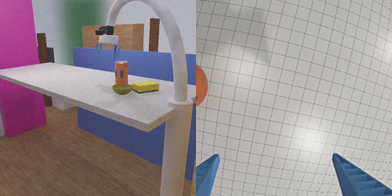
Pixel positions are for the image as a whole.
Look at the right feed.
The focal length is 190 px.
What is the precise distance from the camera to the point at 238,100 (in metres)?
0.249

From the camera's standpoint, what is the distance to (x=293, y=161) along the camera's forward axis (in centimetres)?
27.9

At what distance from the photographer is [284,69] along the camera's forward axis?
25.3 centimetres

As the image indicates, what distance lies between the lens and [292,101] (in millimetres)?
262

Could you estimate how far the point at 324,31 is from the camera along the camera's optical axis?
25.2 cm

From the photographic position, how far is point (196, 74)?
19.6cm

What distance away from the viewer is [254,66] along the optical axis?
0.245m

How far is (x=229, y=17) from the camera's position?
227mm

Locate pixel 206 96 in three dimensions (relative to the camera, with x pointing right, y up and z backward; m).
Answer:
(-0.120, 0.004, -0.240)

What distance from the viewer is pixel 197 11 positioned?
217 millimetres
